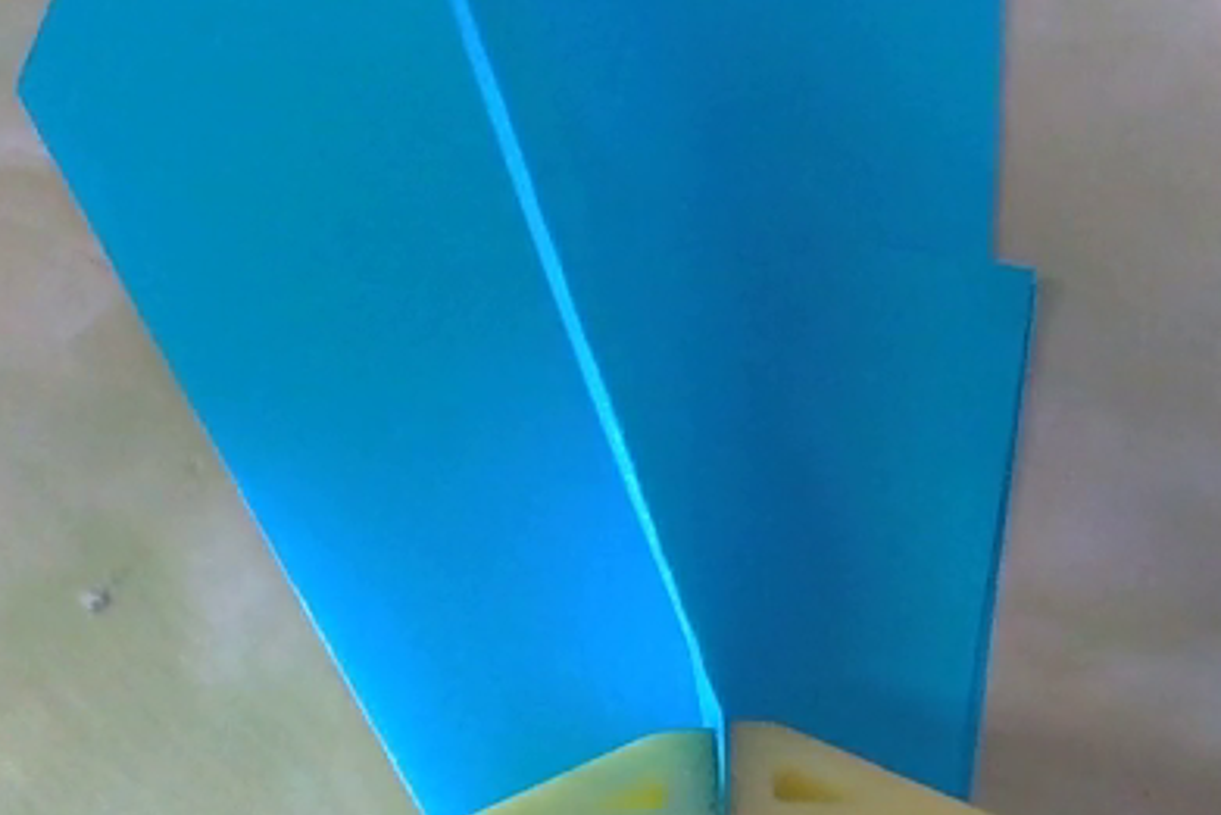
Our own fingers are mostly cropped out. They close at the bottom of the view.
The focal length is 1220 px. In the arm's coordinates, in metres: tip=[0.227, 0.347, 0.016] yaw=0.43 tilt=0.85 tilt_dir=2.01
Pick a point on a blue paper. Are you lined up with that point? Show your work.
Blue paper: pixel (523, 29)
Where the gripper would land if lowered straight down: (719, 790)
Offset right in the picture ≈ -0.018 m
Offset up in the picture ≈ 0.072 m
Picture right, in the arm's axes = (cos(yaw), sin(yaw)) = (cos(0.43), sin(0.43)) = (0.909, 0.417)
Picture up, in the arm's axes = (-sin(yaw), cos(yaw)) = (-0.417, 0.909)
Move = offset right × picture right + offset up × picture up = -0.018 × (0.909, 0.417) + 0.072 × (-0.417, 0.909) = (-0.046, 0.058) m
Goal = tip + move = (0.227, 0.347) + (-0.046, 0.058) = (0.181, 0.405) m
Distance to move = √((-0.046)² + 0.058²) = 0.074 m
Lined up (within 0.02 m)? 0.074 ≥ 0.02, so no
